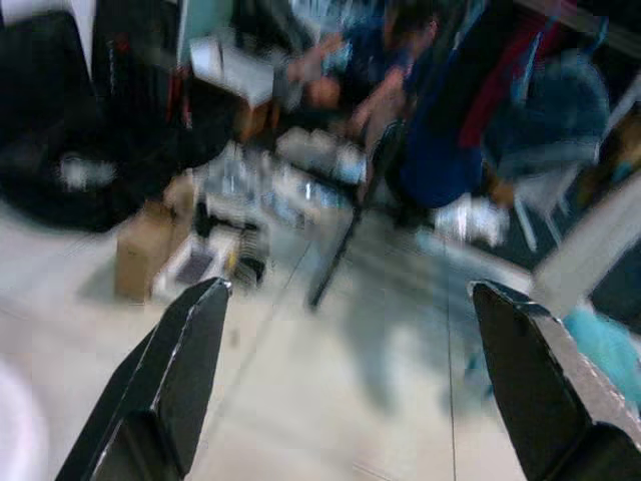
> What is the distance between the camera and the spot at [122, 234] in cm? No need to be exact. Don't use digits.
one hundred eight centimetres
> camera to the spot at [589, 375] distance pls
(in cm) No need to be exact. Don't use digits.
seven centimetres
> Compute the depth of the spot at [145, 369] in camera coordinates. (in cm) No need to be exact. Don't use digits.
seven centimetres
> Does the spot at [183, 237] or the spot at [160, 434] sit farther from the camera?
the spot at [183, 237]
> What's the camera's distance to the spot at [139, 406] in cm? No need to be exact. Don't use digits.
seven centimetres
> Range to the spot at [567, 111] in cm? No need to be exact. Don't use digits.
ninety-four centimetres
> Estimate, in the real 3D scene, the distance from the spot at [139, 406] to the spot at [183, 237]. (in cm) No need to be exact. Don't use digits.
one hundred twenty-five centimetres
